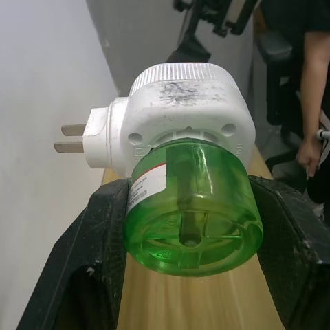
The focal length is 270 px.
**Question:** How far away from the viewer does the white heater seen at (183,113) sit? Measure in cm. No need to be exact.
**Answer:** 9 centimeters from the camera.

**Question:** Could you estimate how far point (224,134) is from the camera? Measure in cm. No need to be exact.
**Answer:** Close to 9 centimeters.

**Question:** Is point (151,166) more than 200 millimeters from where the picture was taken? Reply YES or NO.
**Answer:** NO

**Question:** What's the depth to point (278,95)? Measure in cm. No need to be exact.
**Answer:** Roughly 87 centimeters.

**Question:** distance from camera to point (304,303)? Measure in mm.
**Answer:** 62 millimeters from the camera.

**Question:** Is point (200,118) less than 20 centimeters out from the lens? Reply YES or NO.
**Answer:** YES

